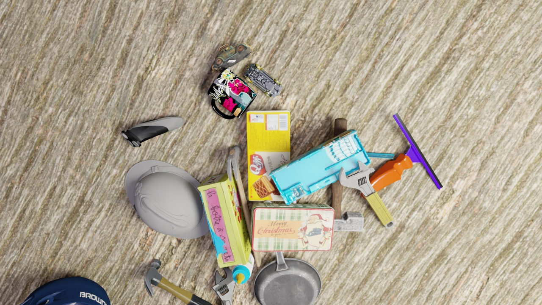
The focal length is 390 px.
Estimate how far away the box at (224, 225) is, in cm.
100.1
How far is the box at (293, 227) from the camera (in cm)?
96.4
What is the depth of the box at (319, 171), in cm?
89.6
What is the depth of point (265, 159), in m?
0.967
